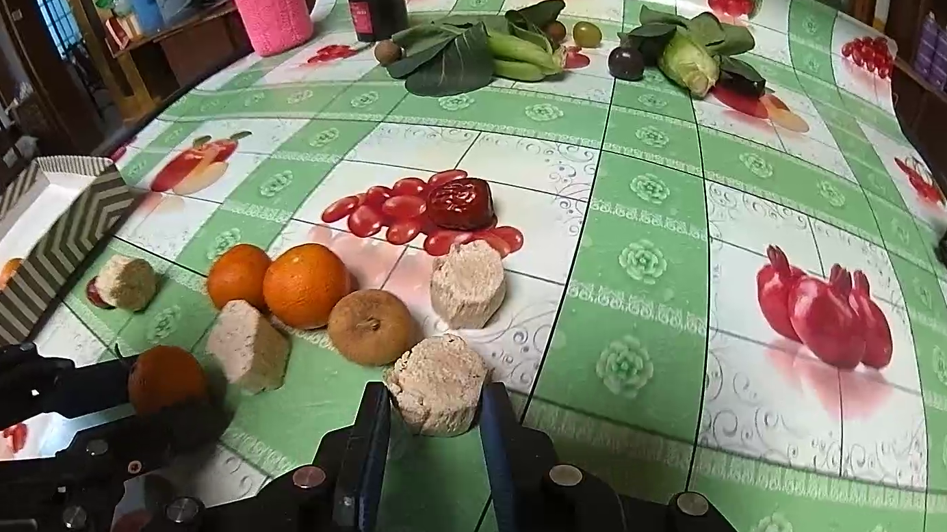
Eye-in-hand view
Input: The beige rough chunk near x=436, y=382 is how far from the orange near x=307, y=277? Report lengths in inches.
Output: 2.4
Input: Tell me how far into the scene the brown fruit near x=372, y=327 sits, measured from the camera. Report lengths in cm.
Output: 13.0
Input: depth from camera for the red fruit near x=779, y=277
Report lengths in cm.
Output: 13.8
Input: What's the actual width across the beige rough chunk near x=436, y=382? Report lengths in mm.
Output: 28
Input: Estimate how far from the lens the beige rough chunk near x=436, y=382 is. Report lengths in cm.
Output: 11.7
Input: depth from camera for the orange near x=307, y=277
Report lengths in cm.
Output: 14.5
